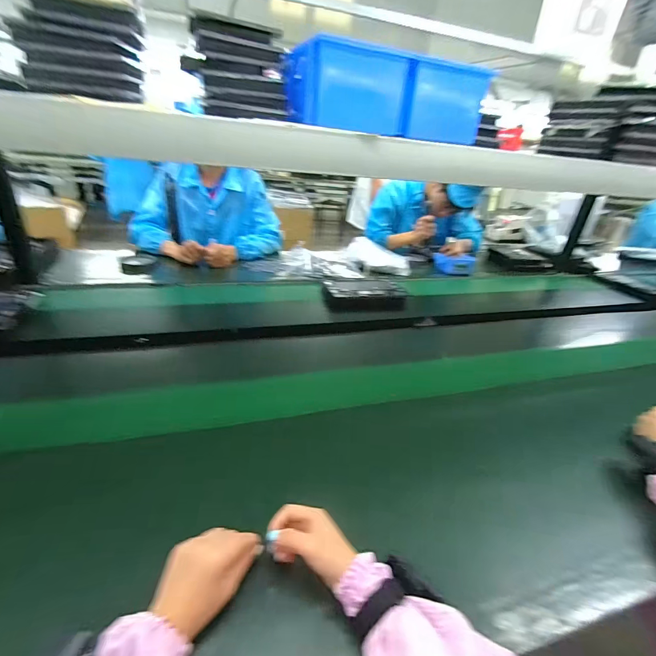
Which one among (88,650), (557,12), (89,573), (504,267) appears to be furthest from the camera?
(504,267)

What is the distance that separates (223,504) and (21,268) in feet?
2.635

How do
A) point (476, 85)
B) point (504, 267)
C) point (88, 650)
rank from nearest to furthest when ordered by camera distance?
1. point (88, 650)
2. point (476, 85)
3. point (504, 267)

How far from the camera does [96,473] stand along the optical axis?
2.077 ft

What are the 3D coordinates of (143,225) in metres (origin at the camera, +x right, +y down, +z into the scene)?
(-0.659, -0.366, 1.280)

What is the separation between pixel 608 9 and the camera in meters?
1.053

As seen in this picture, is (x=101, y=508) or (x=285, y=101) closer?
(x=101, y=508)

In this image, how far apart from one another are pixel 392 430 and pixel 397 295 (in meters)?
0.530

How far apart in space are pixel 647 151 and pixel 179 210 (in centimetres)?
139.4

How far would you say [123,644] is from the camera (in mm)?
307

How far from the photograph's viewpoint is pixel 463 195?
54.51 inches

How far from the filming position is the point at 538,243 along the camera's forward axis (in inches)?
68.43

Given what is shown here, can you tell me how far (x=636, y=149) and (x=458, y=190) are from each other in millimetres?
567

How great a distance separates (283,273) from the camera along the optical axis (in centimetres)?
126.4

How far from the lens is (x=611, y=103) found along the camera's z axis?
982 millimetres

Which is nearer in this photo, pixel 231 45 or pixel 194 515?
pixel 231 45

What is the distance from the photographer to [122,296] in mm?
1122

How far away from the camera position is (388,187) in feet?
5.170

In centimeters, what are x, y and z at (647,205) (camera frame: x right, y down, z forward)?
(187.4, -72.0, 210.1)

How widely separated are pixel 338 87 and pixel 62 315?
89.6 centimetres

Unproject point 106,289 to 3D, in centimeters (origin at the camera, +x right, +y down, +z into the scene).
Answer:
(-67.8, -11.8, 110.0)

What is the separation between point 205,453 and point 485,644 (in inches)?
24.15

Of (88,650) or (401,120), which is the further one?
(401,120)
